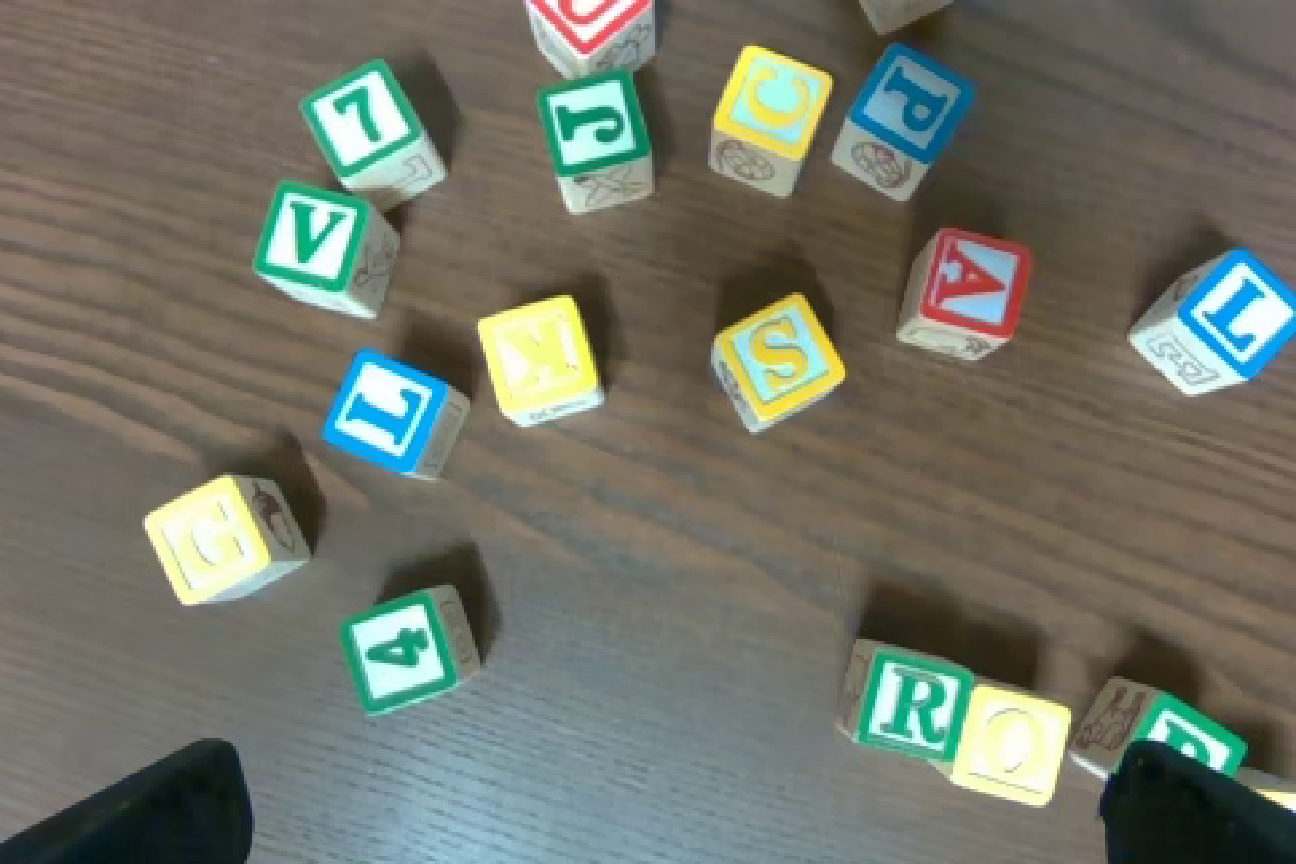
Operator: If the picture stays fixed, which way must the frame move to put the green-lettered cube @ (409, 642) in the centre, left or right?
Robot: Left.
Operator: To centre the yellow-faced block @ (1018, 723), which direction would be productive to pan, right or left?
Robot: Right.
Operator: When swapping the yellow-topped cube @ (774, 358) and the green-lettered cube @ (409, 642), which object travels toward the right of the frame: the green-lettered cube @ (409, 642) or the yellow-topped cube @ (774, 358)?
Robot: The green-lettered cube.
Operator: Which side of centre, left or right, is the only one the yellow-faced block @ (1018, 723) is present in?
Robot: Right.
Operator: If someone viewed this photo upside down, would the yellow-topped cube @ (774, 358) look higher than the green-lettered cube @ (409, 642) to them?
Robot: No.
